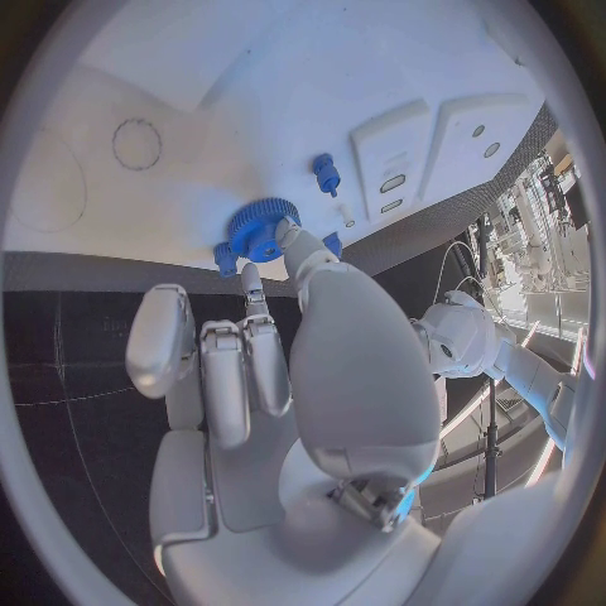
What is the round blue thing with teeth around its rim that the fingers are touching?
A large blue gear
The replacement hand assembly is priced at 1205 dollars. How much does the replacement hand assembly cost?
The replacement hand assembly costs 1205 dollars.
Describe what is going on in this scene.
A light grey robotic hand reaches toward the edge of a white table and holds a large blue gear between its fingers. Smaller blue parts lie nearby, along with two flat white pieces with slots and holes. Another robot arm and cluttered equipment can be seen to the right.
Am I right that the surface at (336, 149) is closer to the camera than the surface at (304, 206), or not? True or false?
True.
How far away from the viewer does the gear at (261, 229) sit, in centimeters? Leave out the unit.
11.6
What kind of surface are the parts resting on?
They are resting on a smooth white tabletop.
